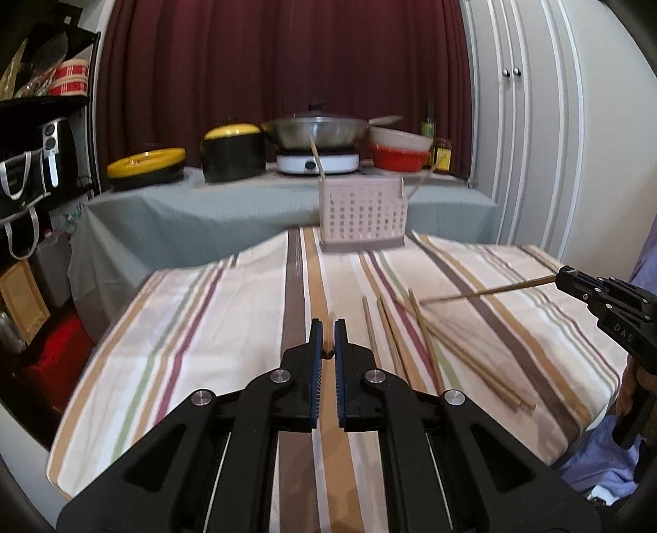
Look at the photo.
Q: is the perforated utensil holder at (364,217) further away than 9.4 inches from cam
A: Yes B: No
A: A: Yes
Q: Looking at this photo, is the point at (389,113) or the table at (205,320) farther from where the picture was taken?
A: the table at (205,320) B: the point at (389,113)
A: B: the point at (389,113)
Q: distance camera the point at (463,72)
A: 29.6 inches B: 5.3 inches C: 9.4 inches D: 16.7 inches
A: A: 29.6 inches
Q: If I drew a straight line from the table at (205,320) to the perforated utensil holder at (364,217), how long would it be?
A: 13.7 inches B: 7.4 inches C: 47.3 inches D: 25.4 inches
A: A: 13.7 inches
Q: How far is the point at (451,273) from where the picture was taken?
A: 5.4 inches B: 17.7 inches C: 9.8 inches D: 3.0 inches
A: B: 17.7 inches
Q: Of the point at (463,360) and the point at (457,449), which lies nearer to the camera?
A: the point at (457,449) B: the point at (463,360)
A: A: the point at (457,449)
Q: What is the depth value of the point at (483,329)?
A: 91.2 inches B: 23.6 inches C: 46.4 inches D: 12.0 inches
A: D: 12.0 inches
Q: The point at (372,183) is how far from the camera?
A: 41.7 inches B: 63.0 inches C: 18.3 inches D: 27.6 inches
A: C: 18.3 inches
